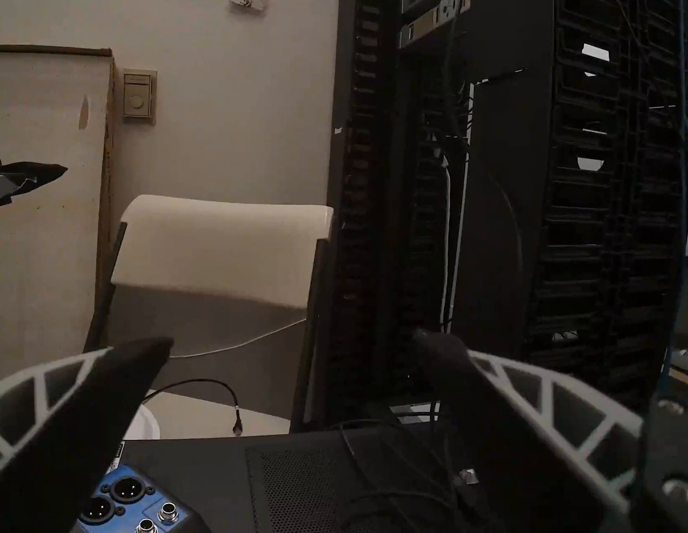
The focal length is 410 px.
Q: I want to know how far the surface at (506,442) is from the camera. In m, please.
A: ~0.08 m
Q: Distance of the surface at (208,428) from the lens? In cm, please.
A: ~73 cm
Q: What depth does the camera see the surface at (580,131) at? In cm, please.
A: ~44 cm
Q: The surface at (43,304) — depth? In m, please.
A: ~0.82 m
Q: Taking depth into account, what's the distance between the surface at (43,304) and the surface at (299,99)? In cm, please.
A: ~85 cm
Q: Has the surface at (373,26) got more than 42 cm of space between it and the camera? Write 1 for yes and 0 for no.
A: 1
